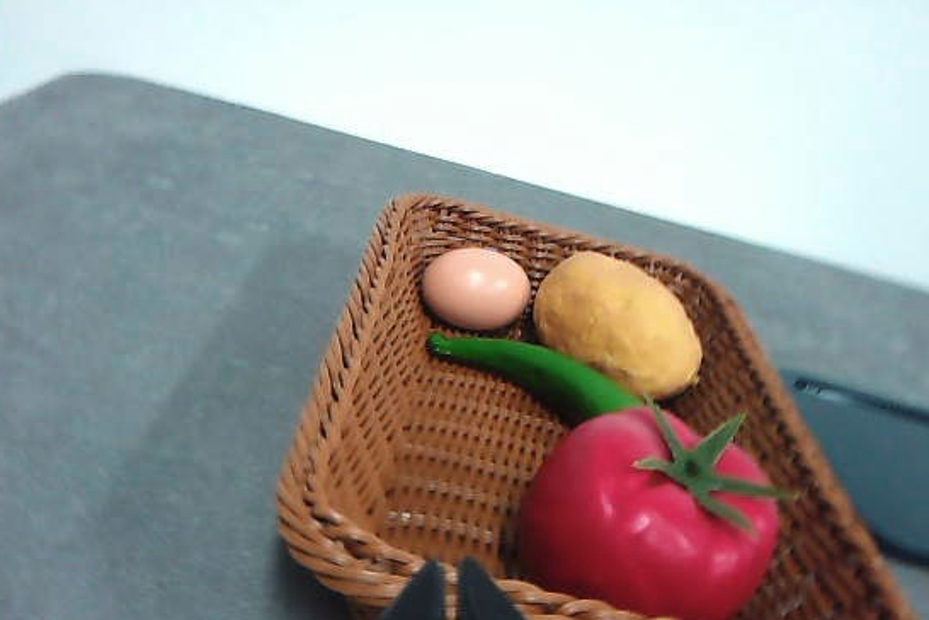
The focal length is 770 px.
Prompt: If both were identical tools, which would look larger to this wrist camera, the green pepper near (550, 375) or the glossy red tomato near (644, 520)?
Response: the glossy red tomato

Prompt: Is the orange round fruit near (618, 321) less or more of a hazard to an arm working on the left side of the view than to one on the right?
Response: less

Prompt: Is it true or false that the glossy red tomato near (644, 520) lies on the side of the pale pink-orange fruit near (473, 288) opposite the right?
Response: false

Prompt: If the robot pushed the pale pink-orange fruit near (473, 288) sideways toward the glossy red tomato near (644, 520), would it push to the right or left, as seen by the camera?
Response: right

